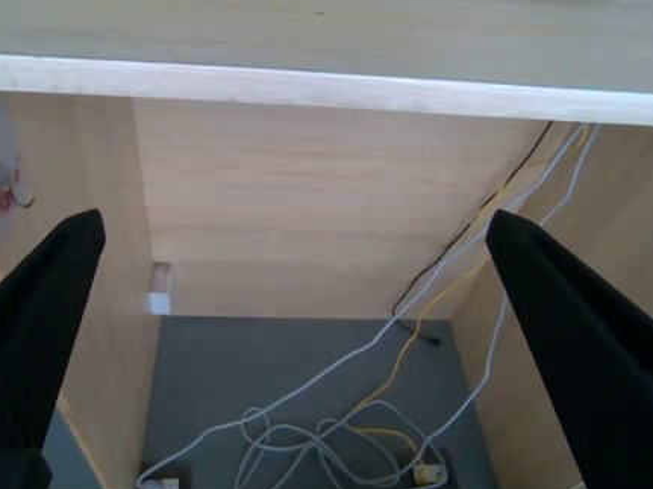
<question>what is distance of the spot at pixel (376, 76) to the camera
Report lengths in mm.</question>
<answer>224</answer>
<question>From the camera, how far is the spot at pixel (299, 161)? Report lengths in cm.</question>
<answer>90.9</answer>
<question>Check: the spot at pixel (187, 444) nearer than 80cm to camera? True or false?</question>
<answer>false</answer>
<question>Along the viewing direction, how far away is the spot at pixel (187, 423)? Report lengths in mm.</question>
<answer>1068</answer>
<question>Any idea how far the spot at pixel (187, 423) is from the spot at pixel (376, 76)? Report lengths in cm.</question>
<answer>101.6</answer>
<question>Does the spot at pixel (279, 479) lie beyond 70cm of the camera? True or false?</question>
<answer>true</answer>
